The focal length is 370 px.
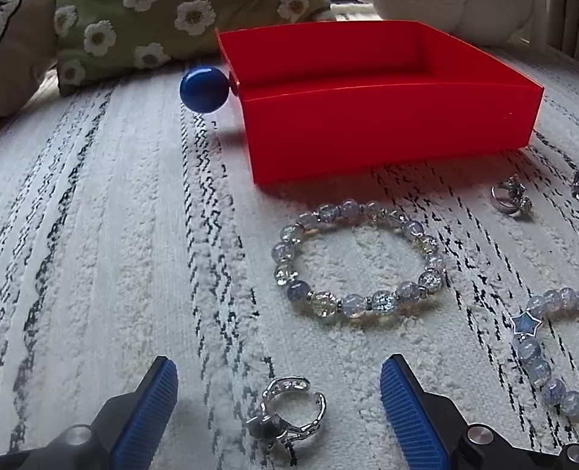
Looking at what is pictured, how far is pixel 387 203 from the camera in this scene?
0.625ft

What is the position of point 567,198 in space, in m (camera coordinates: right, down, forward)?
(0.183, -0.028, 0.193)

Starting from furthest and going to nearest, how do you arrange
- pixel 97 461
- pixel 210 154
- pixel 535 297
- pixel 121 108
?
pixel 121 108, pixel 210 154, pixel 535 297, pixel 97 461

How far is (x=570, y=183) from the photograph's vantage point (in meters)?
0.205

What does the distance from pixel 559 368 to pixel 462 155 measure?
5.85 inches

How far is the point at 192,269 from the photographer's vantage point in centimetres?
16.6

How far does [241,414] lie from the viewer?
4.54 inches

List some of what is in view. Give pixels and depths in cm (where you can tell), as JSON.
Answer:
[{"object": "blue ball knob", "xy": [205, 89], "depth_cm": 22.9}, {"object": "red box", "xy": [387, 108], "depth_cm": 18.4}, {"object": "silver ring", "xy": [287, 419]}]

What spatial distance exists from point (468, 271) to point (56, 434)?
0.189 metres

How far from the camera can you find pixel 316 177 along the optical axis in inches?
8.22

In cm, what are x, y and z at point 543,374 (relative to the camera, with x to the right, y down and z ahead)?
(9.7, 5.0, 10.8)

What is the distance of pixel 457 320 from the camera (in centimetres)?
13.7

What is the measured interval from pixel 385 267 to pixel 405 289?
21mm

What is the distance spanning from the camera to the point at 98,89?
0.392 meters

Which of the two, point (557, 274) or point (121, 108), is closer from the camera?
point (557, 274)

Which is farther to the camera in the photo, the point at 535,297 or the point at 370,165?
the point at 370,165

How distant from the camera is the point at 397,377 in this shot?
0.328ft

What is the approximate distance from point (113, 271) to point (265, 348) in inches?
3.48
